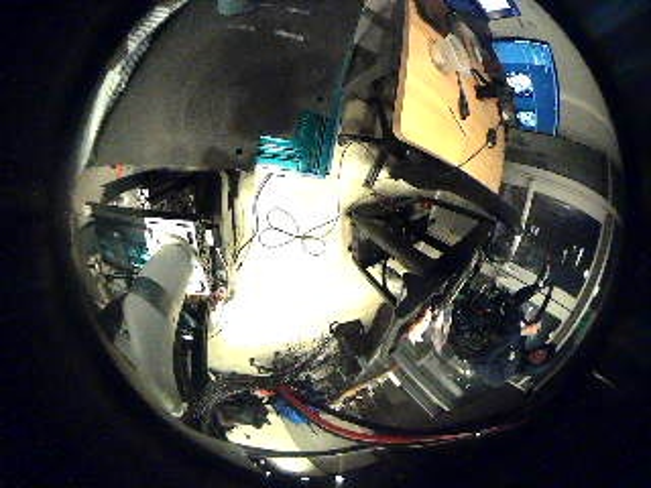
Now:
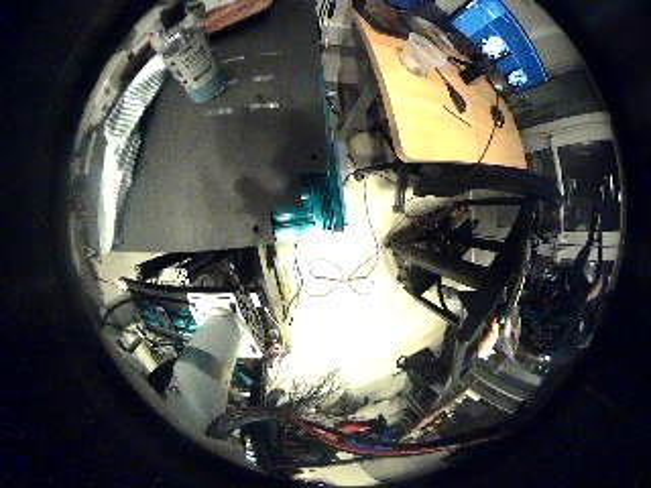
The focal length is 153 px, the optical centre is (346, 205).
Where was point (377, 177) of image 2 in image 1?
[359, 147]
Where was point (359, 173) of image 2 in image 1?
[342, 138]
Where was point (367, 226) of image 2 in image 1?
[334, 191]
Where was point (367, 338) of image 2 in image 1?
[307, 297]
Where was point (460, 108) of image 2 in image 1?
[462, 115]
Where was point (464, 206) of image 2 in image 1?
[428, 203]
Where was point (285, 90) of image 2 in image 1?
[315, 29]
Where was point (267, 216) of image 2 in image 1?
[255, 142]
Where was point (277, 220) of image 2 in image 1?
[262, 150]
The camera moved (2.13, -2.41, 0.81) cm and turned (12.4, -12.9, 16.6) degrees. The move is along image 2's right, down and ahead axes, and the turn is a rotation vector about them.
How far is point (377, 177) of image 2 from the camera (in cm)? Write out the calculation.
In image 1: (359, 147)
Lens distortion: small
With the camera's turn undone = (359, 147) rotated by (-12.4, 12.9, -16.6) degrees = (380, 175)
Parallax in x = 380 - 377 = 3 px, too small to triangulate
Depth by eye ≈ 114.4 cm
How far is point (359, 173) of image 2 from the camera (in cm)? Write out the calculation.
In image 1: (342, 138)
Lens distortion: small
With the camera's turn undone = (342, 138) rotated by (-12.4, 12.9, -16.6) degrees = (362, 173)
Parallax in x = 362 - 359 = 3 px, too small to triangulate
Depth by eye ≈ 101.8 cm
